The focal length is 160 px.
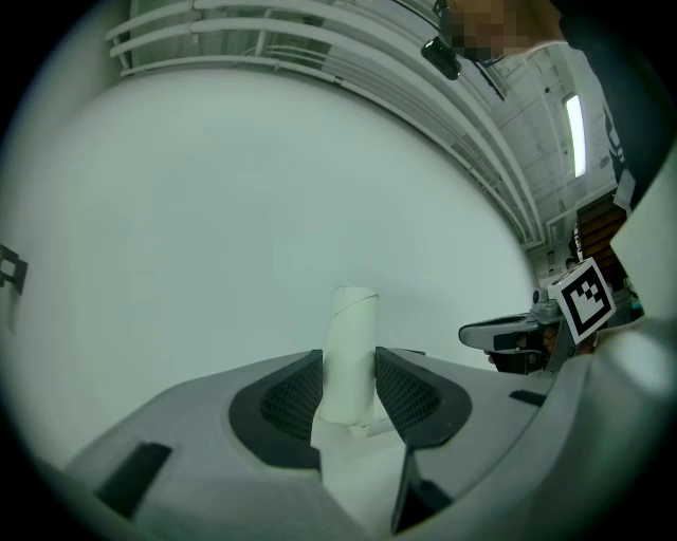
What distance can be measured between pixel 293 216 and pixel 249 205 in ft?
0.33

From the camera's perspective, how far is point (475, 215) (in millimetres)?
983

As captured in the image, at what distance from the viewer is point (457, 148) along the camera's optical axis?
1.10 metres

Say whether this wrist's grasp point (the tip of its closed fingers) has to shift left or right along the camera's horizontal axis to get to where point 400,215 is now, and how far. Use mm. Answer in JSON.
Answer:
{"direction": "right", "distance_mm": 188}

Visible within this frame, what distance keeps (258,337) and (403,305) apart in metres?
0.34

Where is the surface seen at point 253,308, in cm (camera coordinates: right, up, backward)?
(-15.7, -6.5, -25.4)

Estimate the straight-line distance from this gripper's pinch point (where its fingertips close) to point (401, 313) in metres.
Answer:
0.32

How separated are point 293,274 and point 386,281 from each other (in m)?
0.23

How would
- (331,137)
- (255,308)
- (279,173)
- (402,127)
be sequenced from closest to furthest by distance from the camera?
(255,308)
(279,173)
(331,137)
(402,127)

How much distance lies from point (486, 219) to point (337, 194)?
1502 mm

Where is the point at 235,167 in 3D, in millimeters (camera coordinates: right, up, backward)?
(-269, 258, -311)

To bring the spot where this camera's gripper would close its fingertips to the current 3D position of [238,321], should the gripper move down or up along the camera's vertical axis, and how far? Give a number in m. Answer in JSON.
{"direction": "down", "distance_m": 0.033}

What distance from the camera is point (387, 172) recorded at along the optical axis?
58.1 centimetres

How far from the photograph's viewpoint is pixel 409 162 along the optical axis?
2.400 feet

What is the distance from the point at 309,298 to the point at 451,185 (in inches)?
48.51

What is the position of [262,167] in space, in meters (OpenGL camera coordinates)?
(-0.208, 0.268, -0.344)

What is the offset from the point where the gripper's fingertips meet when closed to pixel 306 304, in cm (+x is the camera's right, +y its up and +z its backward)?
(-7.9, -1.2, -18.6)

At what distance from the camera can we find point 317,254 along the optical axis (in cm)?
33.9

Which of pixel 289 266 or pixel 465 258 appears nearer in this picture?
pixel 289 266

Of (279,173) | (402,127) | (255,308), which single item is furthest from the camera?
(402,127)

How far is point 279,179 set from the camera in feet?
1.16

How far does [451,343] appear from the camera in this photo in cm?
43.9

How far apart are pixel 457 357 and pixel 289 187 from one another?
2.411 ft

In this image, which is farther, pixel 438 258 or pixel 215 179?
pixel 438 258

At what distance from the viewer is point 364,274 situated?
1.231ft

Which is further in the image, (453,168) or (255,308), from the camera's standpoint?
(453,168)

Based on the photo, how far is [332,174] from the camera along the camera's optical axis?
43.7cm
